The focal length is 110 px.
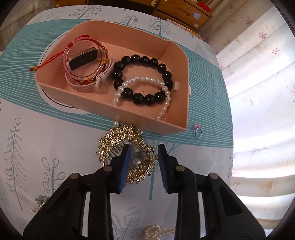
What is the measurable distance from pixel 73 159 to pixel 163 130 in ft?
0.359

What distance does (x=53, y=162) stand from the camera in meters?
0.093

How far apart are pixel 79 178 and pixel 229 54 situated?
25.15 inches

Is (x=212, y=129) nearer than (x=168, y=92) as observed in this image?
No

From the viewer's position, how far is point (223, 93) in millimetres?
231

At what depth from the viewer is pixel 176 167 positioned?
0.249 feet

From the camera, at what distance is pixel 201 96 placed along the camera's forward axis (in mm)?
194

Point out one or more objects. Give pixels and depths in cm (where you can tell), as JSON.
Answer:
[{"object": "black bead bracelet", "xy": [144, 81]}, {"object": "gold hair comb", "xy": [118, 140], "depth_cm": 12.5}, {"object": "pale green hairpin", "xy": [39, 202]}, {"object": "small ring", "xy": [198, 132]}, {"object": "pink tray", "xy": [177, 61], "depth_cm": 15.1}, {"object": "pearl ornament", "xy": [157, 232]}]

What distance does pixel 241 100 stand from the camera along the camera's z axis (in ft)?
0.949

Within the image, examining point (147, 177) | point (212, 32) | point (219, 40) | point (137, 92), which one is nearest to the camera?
point (147, 177)

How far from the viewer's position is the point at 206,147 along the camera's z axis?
0.169m

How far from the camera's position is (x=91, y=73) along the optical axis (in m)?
0.135

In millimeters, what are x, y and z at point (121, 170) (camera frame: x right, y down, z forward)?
(-17, 40, 75)

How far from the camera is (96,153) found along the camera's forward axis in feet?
0.376

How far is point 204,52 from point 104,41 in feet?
0.892

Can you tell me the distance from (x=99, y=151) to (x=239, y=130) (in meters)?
0.416

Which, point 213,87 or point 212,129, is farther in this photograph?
point 213,87

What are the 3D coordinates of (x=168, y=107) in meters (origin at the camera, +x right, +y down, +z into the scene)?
(0.032, -0.011, 0.152)
